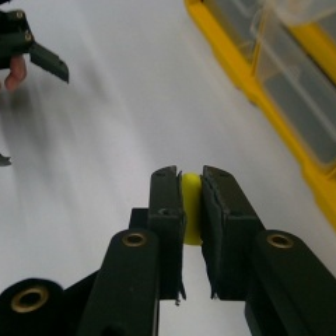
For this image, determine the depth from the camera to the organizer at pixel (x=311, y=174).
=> Approx. 257 mm
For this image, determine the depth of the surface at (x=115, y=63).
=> Approx. 360 mm
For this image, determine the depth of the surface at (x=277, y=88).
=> Approx. 262 mm
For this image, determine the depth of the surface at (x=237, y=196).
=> Approx. 84 mm
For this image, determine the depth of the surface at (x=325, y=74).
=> Approx. 196 mm
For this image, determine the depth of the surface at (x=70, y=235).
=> Approx. 286 mm
